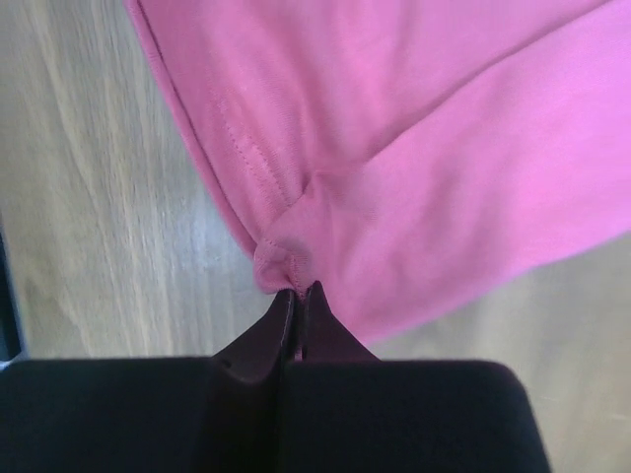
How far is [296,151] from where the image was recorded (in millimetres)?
151

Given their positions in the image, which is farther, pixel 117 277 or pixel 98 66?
pixel 117 277

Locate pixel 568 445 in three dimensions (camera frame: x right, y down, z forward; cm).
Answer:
(13.4, 11.1, 20.5)

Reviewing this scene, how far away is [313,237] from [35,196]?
4.62 inches

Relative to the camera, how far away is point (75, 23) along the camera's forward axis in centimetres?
13.7

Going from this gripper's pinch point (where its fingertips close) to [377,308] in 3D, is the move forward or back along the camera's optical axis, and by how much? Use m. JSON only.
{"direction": "forward", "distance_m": 0.023}

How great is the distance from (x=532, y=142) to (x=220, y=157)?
0.122 metres

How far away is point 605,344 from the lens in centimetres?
18.3

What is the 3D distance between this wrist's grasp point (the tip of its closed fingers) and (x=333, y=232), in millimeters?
28

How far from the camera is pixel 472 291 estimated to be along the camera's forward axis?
0.169m

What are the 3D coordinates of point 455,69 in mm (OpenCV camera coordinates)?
(51, -63, 144)

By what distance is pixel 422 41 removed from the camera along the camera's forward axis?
14.0 cm

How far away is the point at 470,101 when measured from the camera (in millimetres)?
146

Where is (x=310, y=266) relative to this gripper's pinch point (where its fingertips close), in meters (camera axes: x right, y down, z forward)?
(0.003, -0.009, 0.002)

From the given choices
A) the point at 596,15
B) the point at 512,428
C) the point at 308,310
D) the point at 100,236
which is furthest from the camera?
the point at 100,236

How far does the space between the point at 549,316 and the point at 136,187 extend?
192 millimetres

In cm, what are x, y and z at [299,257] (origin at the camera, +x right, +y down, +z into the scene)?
(-0.7, 0.7, 15.0)

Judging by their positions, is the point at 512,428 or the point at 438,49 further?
the point at 438,49

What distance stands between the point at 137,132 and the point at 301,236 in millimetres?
76

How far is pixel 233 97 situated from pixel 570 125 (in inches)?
5.10

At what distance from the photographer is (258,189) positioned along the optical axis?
0.153 metres

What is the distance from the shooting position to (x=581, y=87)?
14.3cm

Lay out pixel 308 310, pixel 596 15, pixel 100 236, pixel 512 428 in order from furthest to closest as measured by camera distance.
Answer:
pixel 100 236 > pixel 596 15 > pixel 308 310 > pixel 512 428

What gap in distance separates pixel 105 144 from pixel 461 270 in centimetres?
15.5

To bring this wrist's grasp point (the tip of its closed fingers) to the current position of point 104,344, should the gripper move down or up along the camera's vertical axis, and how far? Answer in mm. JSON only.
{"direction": "down", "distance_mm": 31}

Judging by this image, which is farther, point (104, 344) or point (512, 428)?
point (104, 344)

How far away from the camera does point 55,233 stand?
6.49 inches
